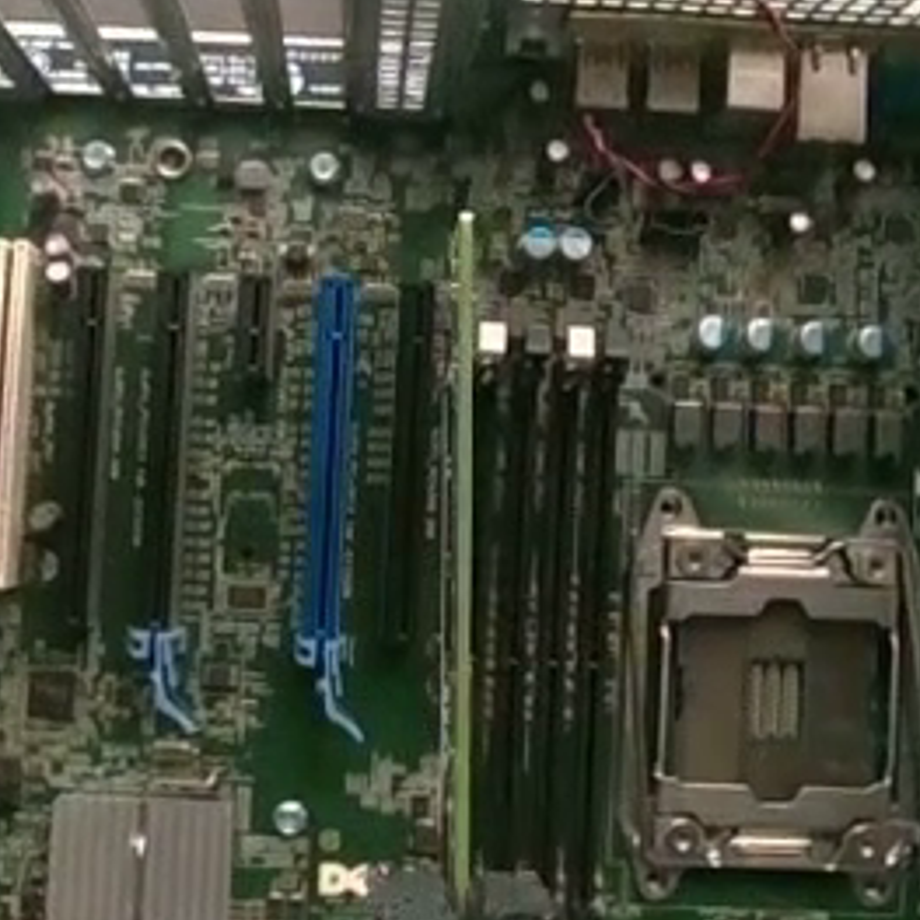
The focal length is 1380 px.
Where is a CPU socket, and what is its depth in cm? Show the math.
Pixel: (764, 718)
Edges: (768, 869), (778, 537)
Apparent size = √((778 − 768)² + (869 − 537)²) = 332 px
Actual size ≈ 8.3 cm
Depth = focal length × actual size ÷ apparent size = 1380 × 8.3 ÷ 332 = 34.5 cm
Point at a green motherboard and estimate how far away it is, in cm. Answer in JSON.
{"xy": [369, 386], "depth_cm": 35.5}
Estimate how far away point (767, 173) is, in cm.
36.0
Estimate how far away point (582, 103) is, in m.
0.344
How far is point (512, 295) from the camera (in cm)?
35.7
